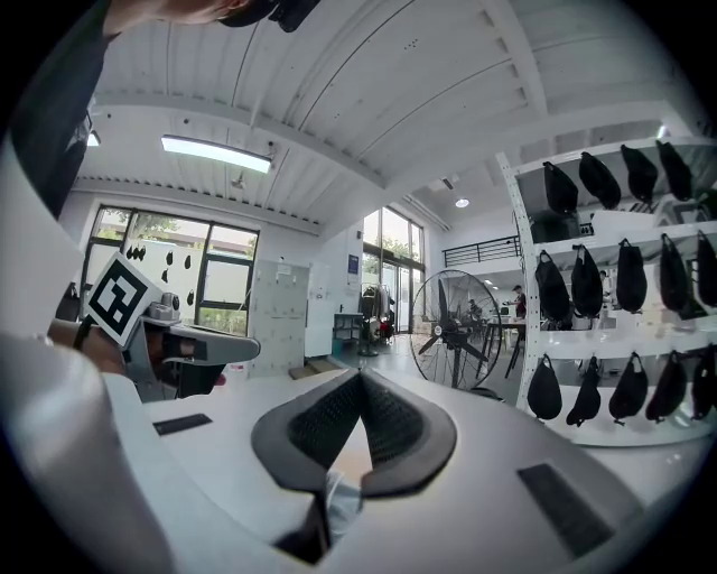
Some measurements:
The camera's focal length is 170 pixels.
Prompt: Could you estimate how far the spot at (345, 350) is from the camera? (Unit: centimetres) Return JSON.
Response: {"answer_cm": 347}

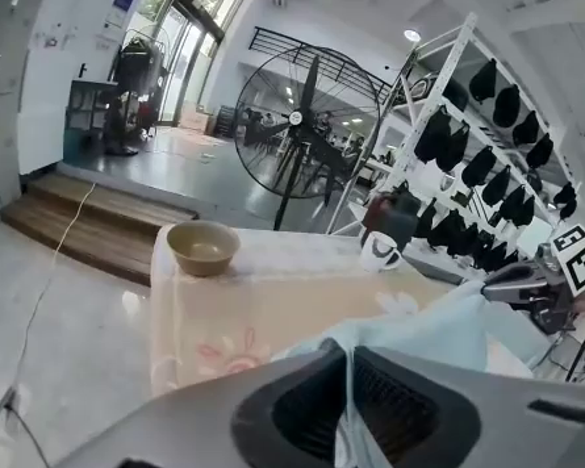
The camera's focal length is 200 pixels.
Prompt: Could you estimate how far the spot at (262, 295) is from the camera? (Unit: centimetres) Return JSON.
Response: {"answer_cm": 32}

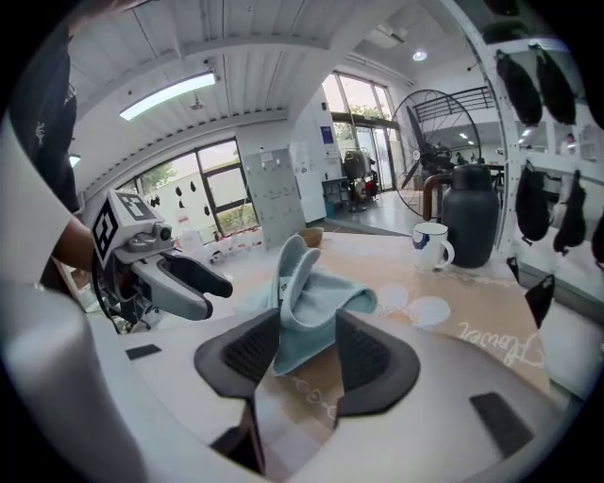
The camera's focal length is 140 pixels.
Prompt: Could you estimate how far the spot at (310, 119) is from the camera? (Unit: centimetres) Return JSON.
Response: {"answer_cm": 294}

